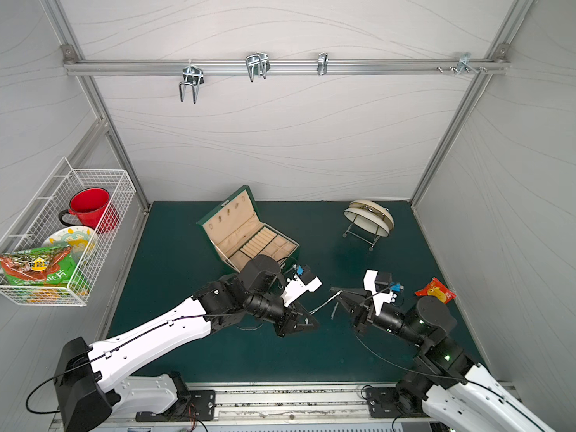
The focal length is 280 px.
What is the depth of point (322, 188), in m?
1.225
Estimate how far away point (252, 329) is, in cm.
62.8
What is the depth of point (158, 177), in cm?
116.3
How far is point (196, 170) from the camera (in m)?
1.142
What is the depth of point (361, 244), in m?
1.087
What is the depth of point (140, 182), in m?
1.166
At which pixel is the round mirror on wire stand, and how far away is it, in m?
(371, 221), 0.942 m
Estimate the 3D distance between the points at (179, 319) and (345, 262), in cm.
77.0
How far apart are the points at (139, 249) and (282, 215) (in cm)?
56.5
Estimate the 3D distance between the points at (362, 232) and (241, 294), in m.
0.708
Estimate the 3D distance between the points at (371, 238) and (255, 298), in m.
0.667
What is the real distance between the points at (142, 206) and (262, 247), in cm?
59.8
